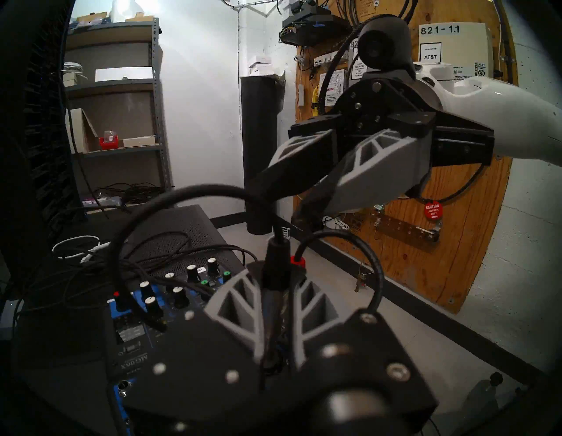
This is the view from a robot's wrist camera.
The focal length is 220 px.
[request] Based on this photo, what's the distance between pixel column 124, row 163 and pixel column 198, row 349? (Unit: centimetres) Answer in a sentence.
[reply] They're about 172.8 cm apart.
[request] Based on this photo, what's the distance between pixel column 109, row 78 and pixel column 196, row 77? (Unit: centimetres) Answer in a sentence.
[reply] They're about 63.1 cm apart.
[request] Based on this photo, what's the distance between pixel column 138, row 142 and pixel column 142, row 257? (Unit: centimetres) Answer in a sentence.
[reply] They're about 116.2 cm apart.
